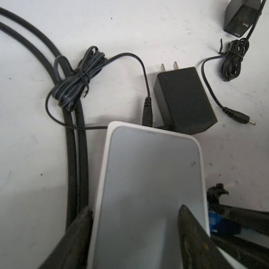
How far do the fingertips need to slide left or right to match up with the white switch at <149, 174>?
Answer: 0.010 m right.
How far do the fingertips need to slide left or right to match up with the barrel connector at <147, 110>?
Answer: 0.012 m right.
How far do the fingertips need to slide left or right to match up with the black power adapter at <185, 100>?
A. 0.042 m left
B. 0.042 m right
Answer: B.
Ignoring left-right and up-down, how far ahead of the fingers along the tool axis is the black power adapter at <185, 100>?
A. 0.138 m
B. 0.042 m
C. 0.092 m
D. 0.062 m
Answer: D.
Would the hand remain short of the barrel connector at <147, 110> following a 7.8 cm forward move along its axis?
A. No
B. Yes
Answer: A.
